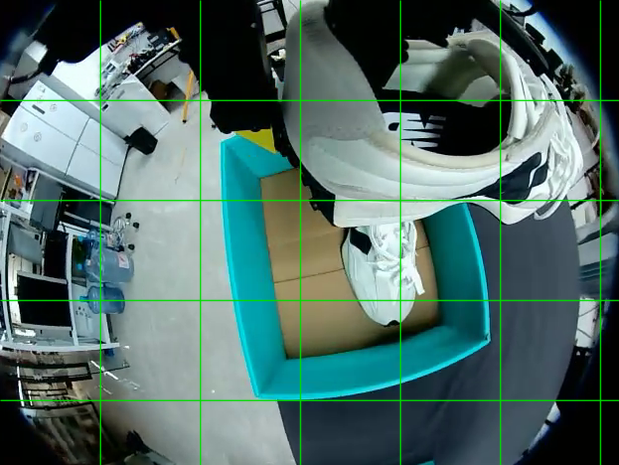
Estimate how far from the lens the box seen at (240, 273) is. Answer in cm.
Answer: About 24.7 centimeters
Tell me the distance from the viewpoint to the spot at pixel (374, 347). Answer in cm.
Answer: About 29.6 centimeters
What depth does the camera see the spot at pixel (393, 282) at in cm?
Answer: About 25.1 centimeters
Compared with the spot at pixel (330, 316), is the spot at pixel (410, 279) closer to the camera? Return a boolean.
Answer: True
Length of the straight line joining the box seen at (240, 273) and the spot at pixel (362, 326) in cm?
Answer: About 21.4 centimeters
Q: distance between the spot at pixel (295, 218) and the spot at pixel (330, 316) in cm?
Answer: About 18.2 centimeters
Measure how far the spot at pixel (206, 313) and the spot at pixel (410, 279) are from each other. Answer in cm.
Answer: About 132.2 centimeters
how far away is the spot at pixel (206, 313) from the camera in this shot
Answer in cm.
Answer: About 118.3 centimeters
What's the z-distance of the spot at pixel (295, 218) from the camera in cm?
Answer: About 37.3 centimeters
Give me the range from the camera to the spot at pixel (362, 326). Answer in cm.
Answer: About 31.5 centimeters
